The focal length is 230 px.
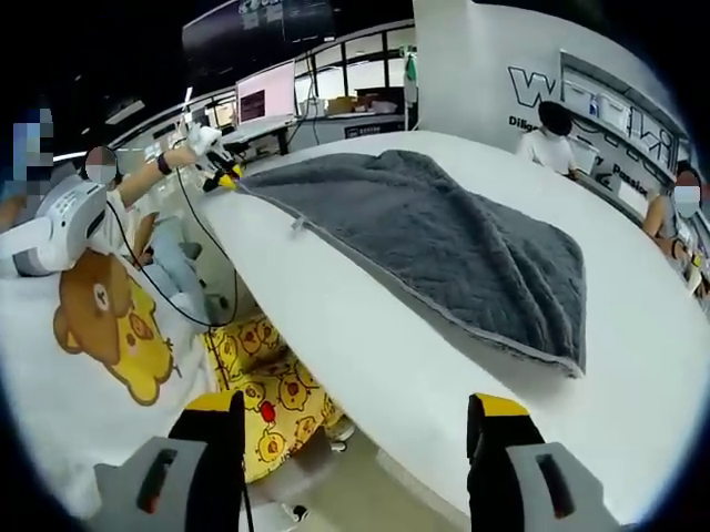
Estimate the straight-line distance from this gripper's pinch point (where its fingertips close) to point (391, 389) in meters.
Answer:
0.043

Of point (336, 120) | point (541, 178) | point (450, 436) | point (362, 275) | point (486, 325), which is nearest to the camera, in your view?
point (450, 436)

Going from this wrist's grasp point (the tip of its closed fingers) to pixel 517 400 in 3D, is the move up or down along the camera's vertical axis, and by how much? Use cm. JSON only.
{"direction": "down", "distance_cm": 3.8}

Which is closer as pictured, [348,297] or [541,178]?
[348,297]

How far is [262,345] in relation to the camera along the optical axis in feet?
1.626

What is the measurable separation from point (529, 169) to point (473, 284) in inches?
31.75

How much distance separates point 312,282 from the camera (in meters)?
0.250

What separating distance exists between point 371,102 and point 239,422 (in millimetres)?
3544

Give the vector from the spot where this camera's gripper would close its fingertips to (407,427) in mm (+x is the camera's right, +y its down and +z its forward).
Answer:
(24, 44, 12)

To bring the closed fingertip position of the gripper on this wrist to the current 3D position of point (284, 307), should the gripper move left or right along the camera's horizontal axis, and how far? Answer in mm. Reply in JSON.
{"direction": "left", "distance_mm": 84}

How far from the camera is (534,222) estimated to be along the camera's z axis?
1.043 ft

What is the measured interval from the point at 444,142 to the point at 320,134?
1.980 meters

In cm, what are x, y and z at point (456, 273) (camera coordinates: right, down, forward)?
(10.5, -1.3, 23.2)

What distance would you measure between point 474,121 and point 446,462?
3.231 m

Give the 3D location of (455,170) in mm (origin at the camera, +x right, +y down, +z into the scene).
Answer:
(257, -302, 519)

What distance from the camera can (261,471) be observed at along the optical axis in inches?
12.69

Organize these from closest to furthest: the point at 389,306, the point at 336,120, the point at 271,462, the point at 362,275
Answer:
the point at 389,306 < the point at 362,275 < the point at 271,462 < the point at 336,120

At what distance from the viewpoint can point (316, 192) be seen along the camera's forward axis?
16.21 inches

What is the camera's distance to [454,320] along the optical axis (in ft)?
0.621

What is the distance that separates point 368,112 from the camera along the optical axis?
225.9cm

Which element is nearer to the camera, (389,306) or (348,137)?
(389,306)

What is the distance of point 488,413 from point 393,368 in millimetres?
103

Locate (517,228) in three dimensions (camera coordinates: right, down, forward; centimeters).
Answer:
(25.4, -8.9, 29.9)

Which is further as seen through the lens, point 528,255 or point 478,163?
point 478,163

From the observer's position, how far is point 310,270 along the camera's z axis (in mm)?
263

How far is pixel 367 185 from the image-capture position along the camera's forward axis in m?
0.414

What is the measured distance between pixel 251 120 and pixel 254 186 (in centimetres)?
54.0
